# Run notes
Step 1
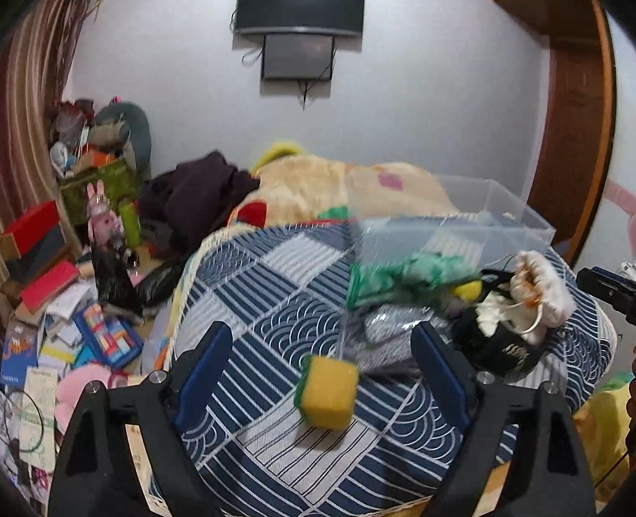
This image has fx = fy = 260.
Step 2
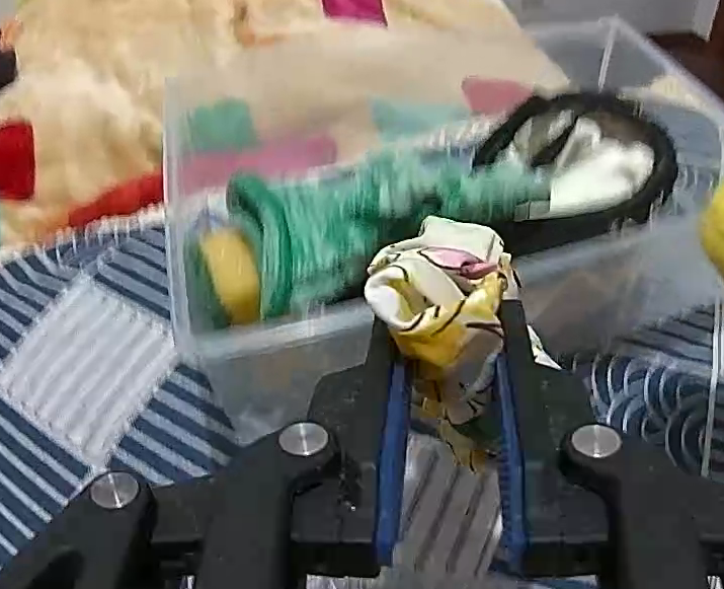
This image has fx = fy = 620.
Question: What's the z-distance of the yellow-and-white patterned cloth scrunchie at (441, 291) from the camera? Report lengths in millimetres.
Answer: Maybe 111 millimeters.

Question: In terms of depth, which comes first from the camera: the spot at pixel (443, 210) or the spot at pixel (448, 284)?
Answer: The nearer one is the spot at pixel (448, 284).

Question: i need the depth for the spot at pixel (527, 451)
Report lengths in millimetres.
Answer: About 87 millimeters.

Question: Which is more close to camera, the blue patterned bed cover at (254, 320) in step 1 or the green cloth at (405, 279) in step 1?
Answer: Closer: the green cloth

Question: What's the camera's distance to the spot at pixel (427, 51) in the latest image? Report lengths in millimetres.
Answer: Maybe 304 millimeters.

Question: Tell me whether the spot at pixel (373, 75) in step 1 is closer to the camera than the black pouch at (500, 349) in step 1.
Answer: no

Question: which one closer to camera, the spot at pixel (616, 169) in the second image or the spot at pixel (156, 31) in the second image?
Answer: The spot at pixel (616, 169) in the second image, by the look of it.

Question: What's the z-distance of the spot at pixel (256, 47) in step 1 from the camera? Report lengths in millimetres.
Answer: The spot at pixel (256, 47) in step 1 sits about 1075 millimeters away.

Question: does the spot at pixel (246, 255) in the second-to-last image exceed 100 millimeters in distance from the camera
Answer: yes

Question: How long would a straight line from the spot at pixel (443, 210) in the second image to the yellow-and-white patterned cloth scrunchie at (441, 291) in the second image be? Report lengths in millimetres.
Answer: My estimate is 88 millimeters.

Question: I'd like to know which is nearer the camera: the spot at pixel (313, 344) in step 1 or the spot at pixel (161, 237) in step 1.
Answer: It's the spot at pixel (313, 344) in step 1.

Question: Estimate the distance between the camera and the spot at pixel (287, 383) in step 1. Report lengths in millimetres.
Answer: 179 millimeters from the camera.

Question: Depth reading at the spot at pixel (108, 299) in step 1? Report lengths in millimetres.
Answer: It's roughly 405 millimeters from the lens.

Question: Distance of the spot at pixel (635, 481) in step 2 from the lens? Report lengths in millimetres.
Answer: About 76 millimeters from the camera.

